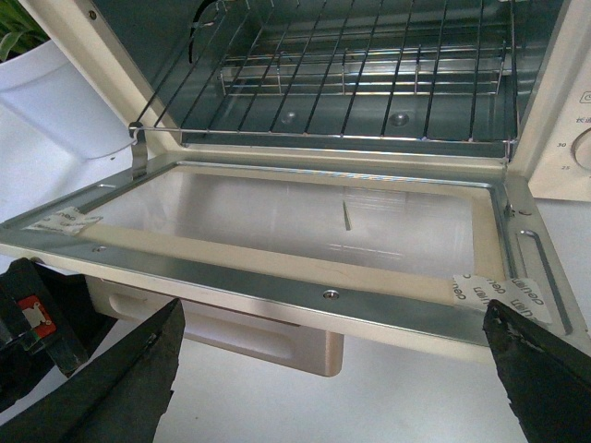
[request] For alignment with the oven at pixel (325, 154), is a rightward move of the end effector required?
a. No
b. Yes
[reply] b
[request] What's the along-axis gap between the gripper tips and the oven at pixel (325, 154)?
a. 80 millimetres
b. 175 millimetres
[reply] b
